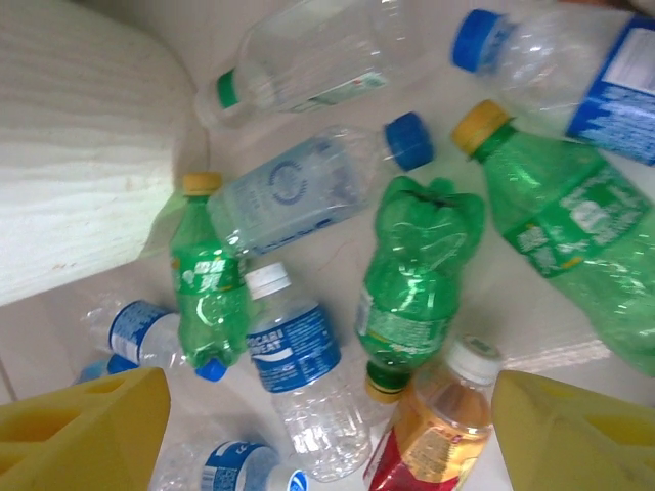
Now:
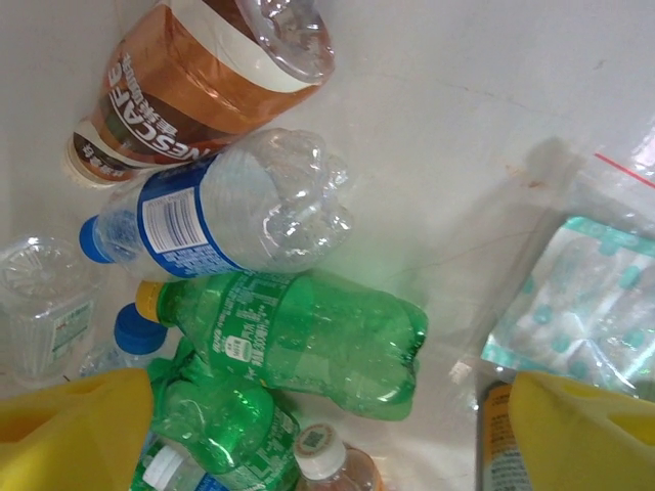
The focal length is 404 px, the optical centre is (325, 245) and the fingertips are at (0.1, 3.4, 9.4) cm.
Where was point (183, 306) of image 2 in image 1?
[509, 152]
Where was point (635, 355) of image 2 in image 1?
out of view
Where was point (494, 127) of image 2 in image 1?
out of view
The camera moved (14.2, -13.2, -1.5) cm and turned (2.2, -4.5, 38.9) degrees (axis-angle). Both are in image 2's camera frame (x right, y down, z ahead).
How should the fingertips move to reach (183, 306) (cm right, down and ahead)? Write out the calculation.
Match in image 1: (509, 152)
Lens distortion: small
With the camera's turn undone = (509, 152) rotated by (-2.2, 4.5, -38.9) degrees = (446, 58)
Disparity in x = 446 - 183 = 263 px
Pixels from centre = 446 - 325 = 121 px
Depth = (focal length * move right - pixels from centre * move ahead) / disparity = (404 * 14.2 - 121 * (-1.5)) / 263 = (5736.8 - (-181.5)) / 263 = 5918.3 / 263 = 22.5 cm
Right of the camera = (x - centre x) * depth / focal length = (183 - 325) * 22.5 / 404 = -7.9 cm
Down from the camera = (y - centre y) * depth / focal length = (306 - 245) * 22.5 / 404 = 3.4 cm
From the fingertips = (right, down, depth) - fingertips = (-7.9, 3.4, 22.5) - (0.1, 3.4, 9.4) = (-8.0, 0.0, 13.1) cm
Would closing now pinch that exact spot? no
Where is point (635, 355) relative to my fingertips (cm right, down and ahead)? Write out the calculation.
Match in image 1: out of view, so can't triangulate
Depth ≈ 18.5 cm
Right of the camera ≈ 14.4 cm
Down from the camera ≈ 5.1 cm
From the fingertips = (right, down, depth) - fingertips = (14.4, 5.1, 18.5) - (0.1, 3.4, 9.4) = (14.3, 1.7, 9.1) cm
Would closing now pinch that exact spot? no
